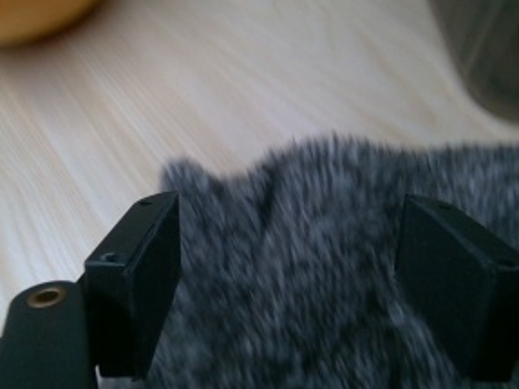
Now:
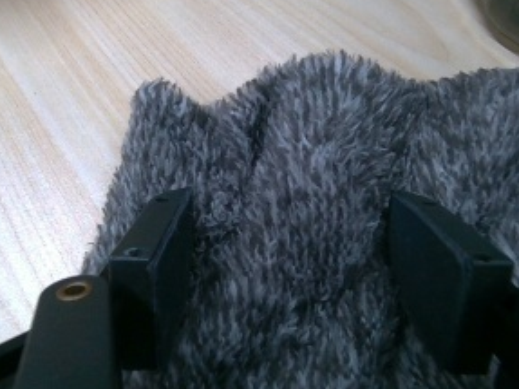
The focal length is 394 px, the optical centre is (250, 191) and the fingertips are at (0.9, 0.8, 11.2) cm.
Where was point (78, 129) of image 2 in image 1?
[113, 198]
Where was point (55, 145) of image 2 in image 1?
[93, 213]
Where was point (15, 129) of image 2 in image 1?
[60, 200]
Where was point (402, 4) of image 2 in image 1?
[393, 74]
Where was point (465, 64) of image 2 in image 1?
[450, 128]
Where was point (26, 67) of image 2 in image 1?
[67, 143]
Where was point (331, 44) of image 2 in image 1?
[330, 116]
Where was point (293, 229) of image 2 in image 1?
[296, 293]
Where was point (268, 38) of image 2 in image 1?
[276, 111]
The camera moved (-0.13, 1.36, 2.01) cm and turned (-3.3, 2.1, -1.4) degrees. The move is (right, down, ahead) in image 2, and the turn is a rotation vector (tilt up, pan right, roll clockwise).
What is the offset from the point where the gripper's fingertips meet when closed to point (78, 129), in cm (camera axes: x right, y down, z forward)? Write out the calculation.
Match in image 1: (113, 198)
Lens distortion: small
With the camera's turn undone = (113, 198) rotated by (3.3, -2.1, 1.4) degrees = (97, 172)
Disparity in y = 172 - 129 = 43 px
Pixels from centre = 172 - 191 = -19 px
Depth = (focal length * move down - pixels from centre * move ahead) / disparity = (394 * 1.36 - (-19) * 2.01) / 43 = (535.84 - (-38.19)) / 43 = 574.03 / 43 = 13.3 cm
Right of the camera = (x - centre x) * depth / focal length = (78 - 250) * 13.3 / 394 = -5.8 cm
Down from the camera = (y - centre y) * depth / focal length = (129 - 191) * 13.3 / 394 = -2.1 cm
From the fingertips = (right, down, depth) - fingertips = (-5.8, -2.1, 13.3) - (0.9, 0.8, 11.2) = (-6.7, -2.9, 2.1) cm
Is that point where the fingertips would close? no
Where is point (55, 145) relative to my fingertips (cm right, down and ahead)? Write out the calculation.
Match in image 1: (93, 213)
Lens distortion: small
With the camera's turn undone = (93, 213) rotated by (3.3, -2.1, 1.4) degrees = (76, 186)
Disparity in y = 186 - 145 = 41 px
Pixels from centre = 186 - 191 = -5 px
Depth = (focal length * move down - pixels from centre * move ahead) / disparity = (394 * 1.36 - (-5) * 2.01) / 41 = (535.84 - (-10.05)) / 41 = 545.89 / 41 = 13.3 cm
Right of the camera = (x - centre x) * depth / focal length = (55 - 250) * 13.3 / 394 = -6.6 cm
Down from the camera = (y - centre y) * depth / focal length = (145 - 191) * 13.3 / 394 = -1.6 cm
From the fingertips = (right, down, depth) - fingertips = (-6.6, -1.6, 13.3) - (0.9, 0.8, 11.2) = (-7.5, -2.4, 2.1) cm
Is that point where the fingertips would close? no
